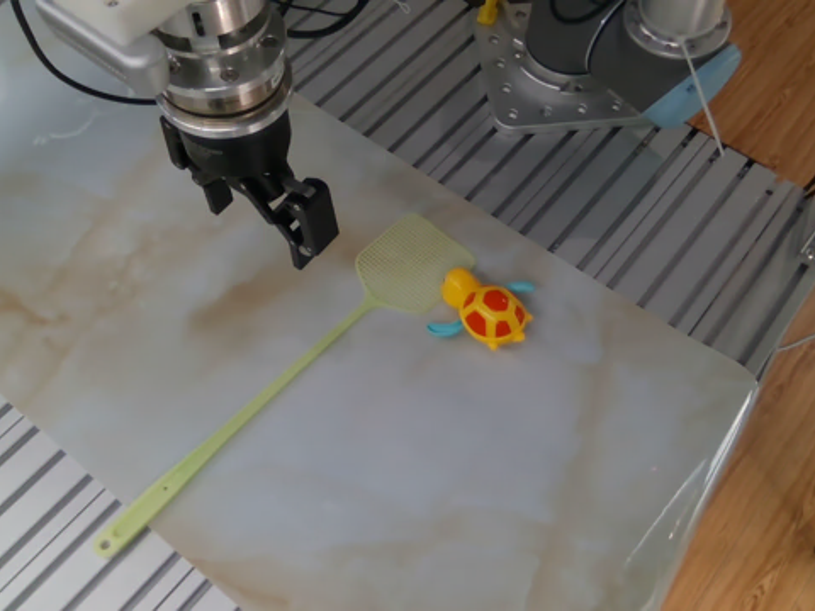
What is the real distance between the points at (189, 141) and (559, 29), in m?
0.576
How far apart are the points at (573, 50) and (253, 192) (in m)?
0.536
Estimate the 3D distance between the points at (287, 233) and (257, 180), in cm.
4.9
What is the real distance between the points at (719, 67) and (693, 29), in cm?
6.3
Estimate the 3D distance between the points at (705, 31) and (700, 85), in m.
0.060
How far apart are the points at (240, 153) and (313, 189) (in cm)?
5.6
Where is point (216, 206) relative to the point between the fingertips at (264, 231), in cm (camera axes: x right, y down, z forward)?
-4.0, -2.1, 0.2
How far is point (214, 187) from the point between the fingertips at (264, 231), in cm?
5.3
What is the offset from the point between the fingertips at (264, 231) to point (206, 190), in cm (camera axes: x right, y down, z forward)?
-4.3, -3.1, -1.7
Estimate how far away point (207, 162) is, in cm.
52.3
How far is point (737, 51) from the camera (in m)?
0.857
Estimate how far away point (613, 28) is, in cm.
88.9
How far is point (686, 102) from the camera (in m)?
0.862
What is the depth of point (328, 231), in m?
0.584
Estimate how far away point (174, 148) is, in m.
0.606
